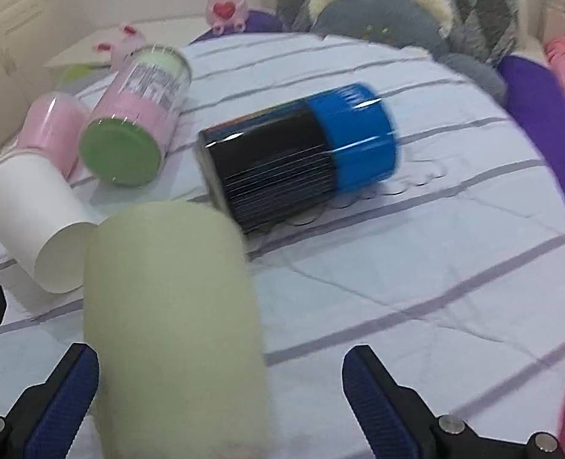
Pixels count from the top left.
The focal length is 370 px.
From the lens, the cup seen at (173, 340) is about 11.3 cm away.
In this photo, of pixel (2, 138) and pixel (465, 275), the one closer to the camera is pixel (465, 275).
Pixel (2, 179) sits 19.0 cm from the camera.
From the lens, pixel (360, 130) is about 20.0 cm away.
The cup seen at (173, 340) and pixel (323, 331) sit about 8.6 cm from each other.
